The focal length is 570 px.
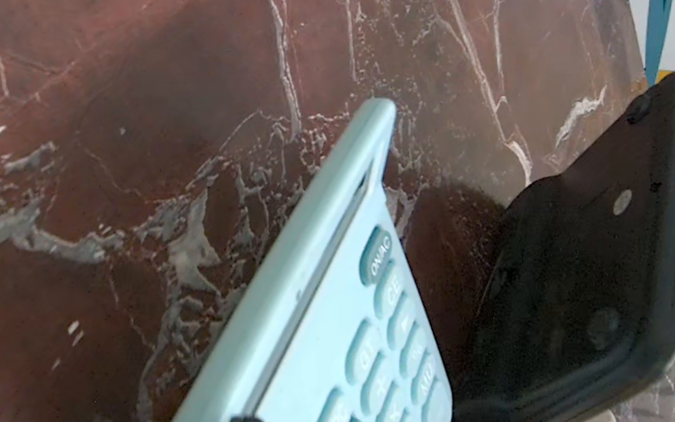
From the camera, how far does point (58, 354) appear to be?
4.92 inches

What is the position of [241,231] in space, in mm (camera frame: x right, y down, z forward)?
(-29, 6, 174)

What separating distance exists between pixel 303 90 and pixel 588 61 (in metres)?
0.332

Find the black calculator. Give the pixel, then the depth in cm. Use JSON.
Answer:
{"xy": [595, 271], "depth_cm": 22.8}

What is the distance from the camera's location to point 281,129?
18.9cm

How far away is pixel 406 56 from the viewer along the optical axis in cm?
25.8

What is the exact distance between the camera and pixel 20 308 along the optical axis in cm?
11.6

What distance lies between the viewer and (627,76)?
0.554 m

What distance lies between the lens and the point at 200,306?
6.35 inches

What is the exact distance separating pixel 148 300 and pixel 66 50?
0.207 ft

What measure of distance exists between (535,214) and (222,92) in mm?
179

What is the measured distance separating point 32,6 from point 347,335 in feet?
0.385

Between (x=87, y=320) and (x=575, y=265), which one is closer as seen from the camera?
(x=87, y=320)

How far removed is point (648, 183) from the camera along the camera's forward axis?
0.745 ft

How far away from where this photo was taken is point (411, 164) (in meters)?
0.258

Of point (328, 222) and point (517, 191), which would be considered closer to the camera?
point (328, 222)

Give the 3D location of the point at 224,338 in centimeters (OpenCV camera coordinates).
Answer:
(-2.2, 2.2, 11.2)

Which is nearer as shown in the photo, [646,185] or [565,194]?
[646,185]
